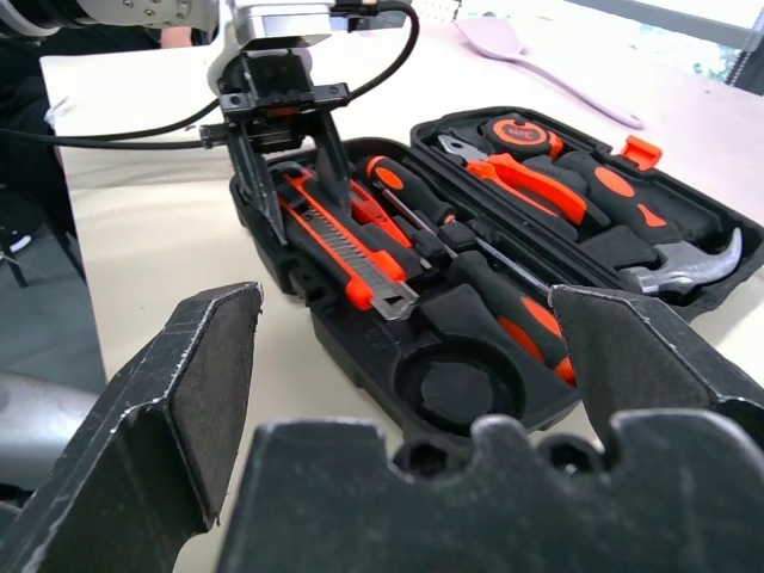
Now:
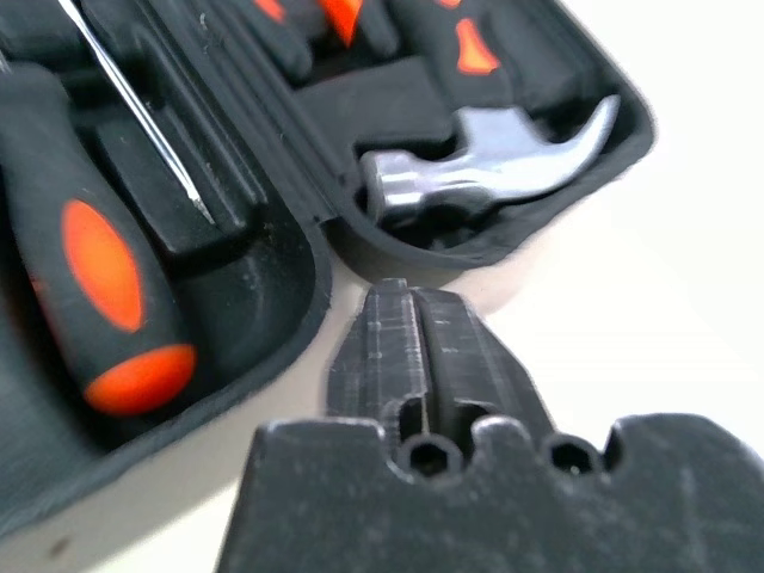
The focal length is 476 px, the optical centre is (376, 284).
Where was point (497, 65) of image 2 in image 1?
[665, 222]
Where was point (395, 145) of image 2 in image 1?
[633, 264]
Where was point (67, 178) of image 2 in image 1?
[511, 290]
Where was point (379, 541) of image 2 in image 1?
on the gripper
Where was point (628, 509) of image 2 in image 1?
on the gripper
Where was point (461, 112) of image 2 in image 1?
[656, 246]
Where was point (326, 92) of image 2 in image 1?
[592, 245]
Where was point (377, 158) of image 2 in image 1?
[630, 270]
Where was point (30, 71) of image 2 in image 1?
[472, 252]
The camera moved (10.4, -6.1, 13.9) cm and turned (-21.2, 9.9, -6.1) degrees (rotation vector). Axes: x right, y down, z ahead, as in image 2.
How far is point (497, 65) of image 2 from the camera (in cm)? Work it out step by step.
Same point in image 1: (665, 222)
Lens distortion: small
Without the rotation = (665, 222) rotated by (21.2, -9.9, 6.1) degrees = (600, 69)
Shift in x = 600 - 497 = 103 px
Pixels from centre = 600 - 376 = 224 px
Depth = (focal length * move right - pixels from centre * move ahead) / shift = (476 * 10.4 - 224 * 13.9) / 103 = (4950.4 - 3113.6) / 103 = 1836.8 / 103 = 17.8 cm
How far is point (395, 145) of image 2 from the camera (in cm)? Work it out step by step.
Same point in image 1: (633, 264)
Lens distortion: small
Without the rotation = (633, 264) rotated by (21.2, -9.9, 6.1) degrees = (559, 109)
Shift in x = 559 - 395 = 164 px
Pixels from centre = 559 - 376 = 183 px
Depth = (focal length * move right - pixels from centre * move ahead) / shift = (476 * 10.4 - 183 * 13.9) / 164 = (4950.4 - 2543.7) / 164 = 2406.7 / 164 = 14.7 cm
